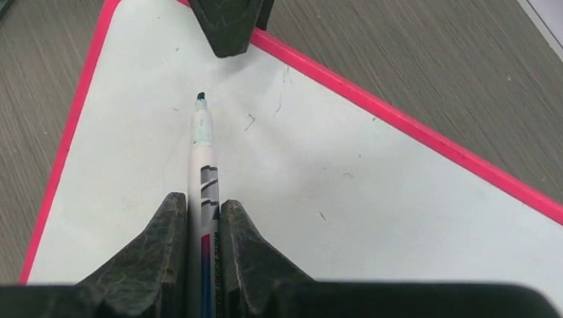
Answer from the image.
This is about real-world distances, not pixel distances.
### Measure pixel (36,66) to pixel (138,122), straight line.
248 mm

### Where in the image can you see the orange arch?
I can't see the orange arch here.

### Which sits further from the lens, pixel (329,210) or the white marker at pixel (204,165)?
pixel (329,210)

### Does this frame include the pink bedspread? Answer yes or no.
no

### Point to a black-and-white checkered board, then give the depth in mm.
No black-and-white checkered board in view, so I can't say.

